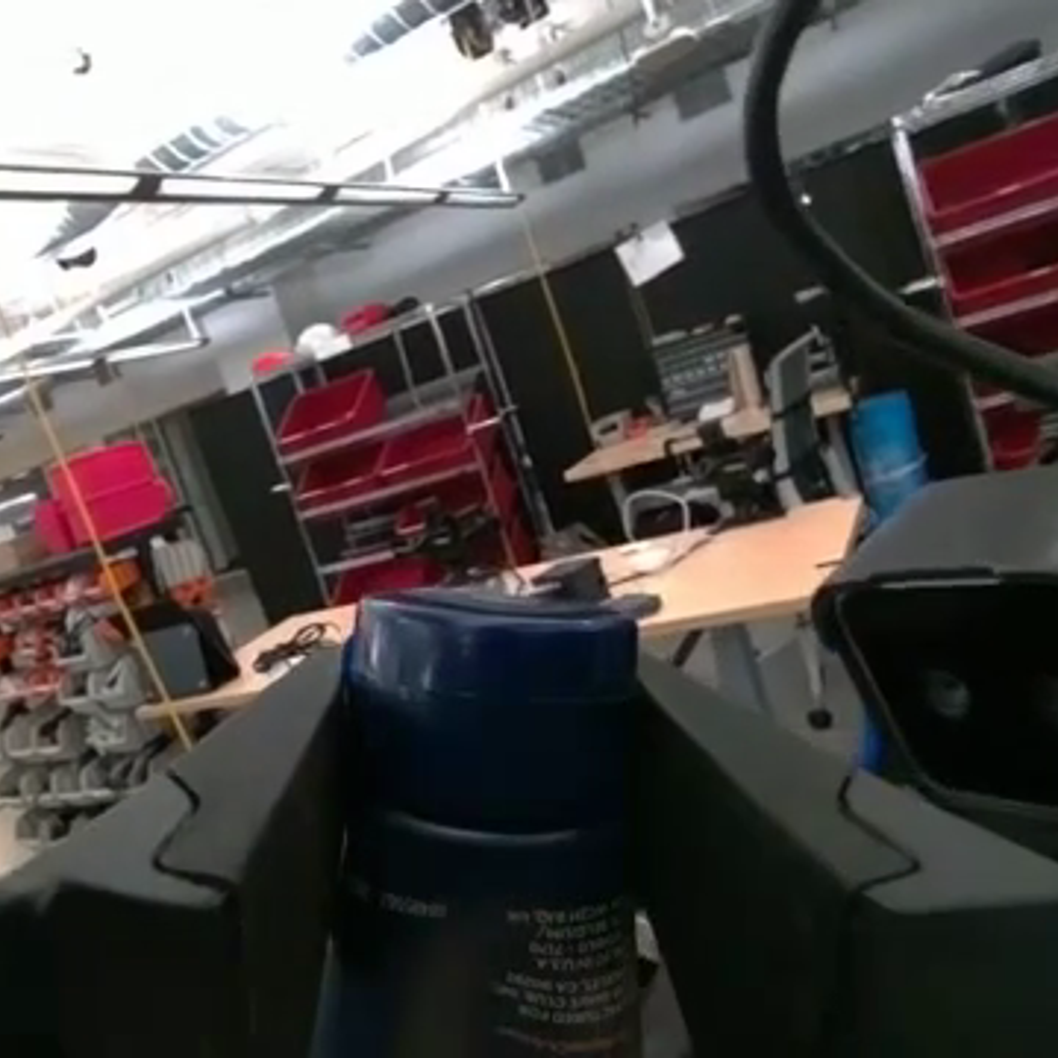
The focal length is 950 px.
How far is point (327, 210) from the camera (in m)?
5.241
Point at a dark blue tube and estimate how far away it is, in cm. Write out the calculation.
Position in the image: (489, 912)
Edges: (351, 825), (624, 825)
Size in the image = 624 - 351 = 273 px
Real size ≈ 2.7 cm
Distance = focal length * real size / size in the image = 950 * 2.7 / 273 = 9.4 cm
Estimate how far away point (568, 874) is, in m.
0.089
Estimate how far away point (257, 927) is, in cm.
6.6
